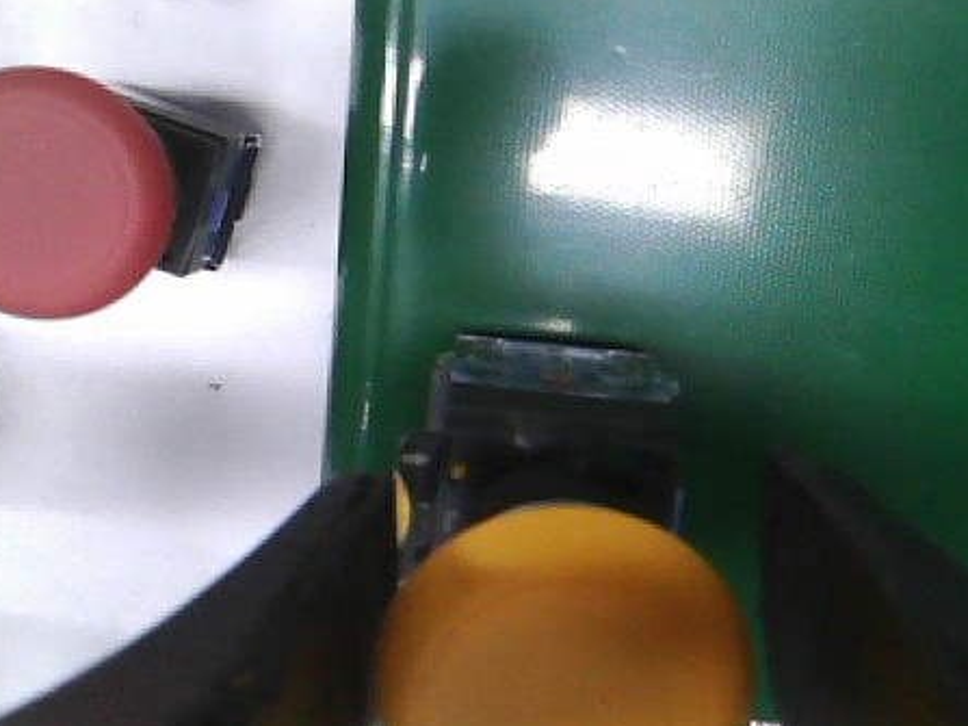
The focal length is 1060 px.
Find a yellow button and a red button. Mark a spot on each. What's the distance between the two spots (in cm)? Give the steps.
Yellow button: at (566, 659), depth ≈ 10.4 cm
Red button: at (37, 176), depth ≈ 16.2 cm
Offset across the image ≈ 9.6 cm
Depth offset = 16.2 − 10.4 = 5.8 cm
Distance = √(offset across the image² + depth offset²) = √(9.6² + 5.8²) = 11.2 cm
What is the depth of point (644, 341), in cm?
18.1
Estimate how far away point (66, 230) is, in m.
0.164
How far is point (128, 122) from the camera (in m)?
0.163
